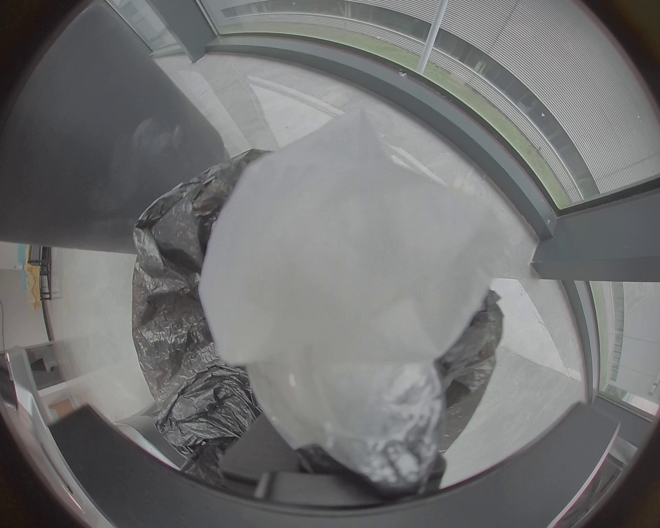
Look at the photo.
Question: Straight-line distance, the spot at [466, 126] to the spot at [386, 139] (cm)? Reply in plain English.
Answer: About 18.9 cm.

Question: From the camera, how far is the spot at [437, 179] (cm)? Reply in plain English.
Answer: The camera is 31.1 cm from the spot at [437, 179].

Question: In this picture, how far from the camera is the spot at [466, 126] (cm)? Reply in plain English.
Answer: Depth: 26.4 cm.

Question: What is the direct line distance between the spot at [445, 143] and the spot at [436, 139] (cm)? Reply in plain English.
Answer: It's about 2.3 cm.

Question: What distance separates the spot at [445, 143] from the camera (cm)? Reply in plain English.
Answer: 31.0 cm, roughly.

